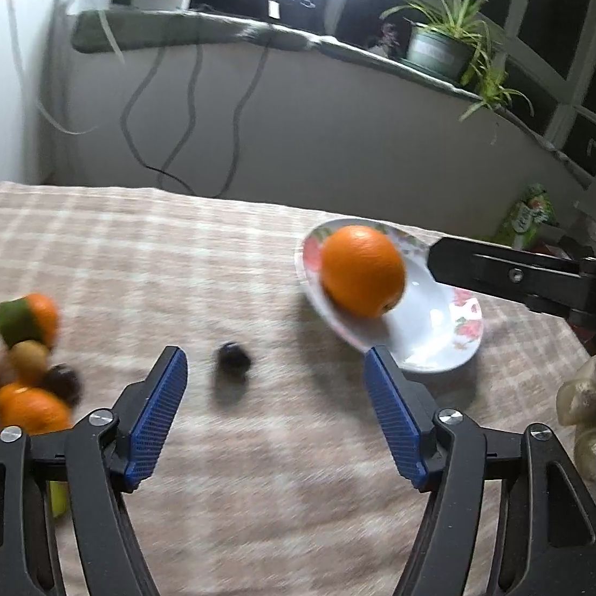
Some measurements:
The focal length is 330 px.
Do you know how wide the large orange is? Roughly is fine.
0.06 m
Calculate the distance from the large orange at (362, 268) to the small dark fruit at (234, 359). Roughly is fine.
0.11 m
what depth is the small dark fruit at
Roughly is fine.
0.20 m
Tell me the distance from the viewpoint to the white flowered plate. Roughly is fine.
0.25 m
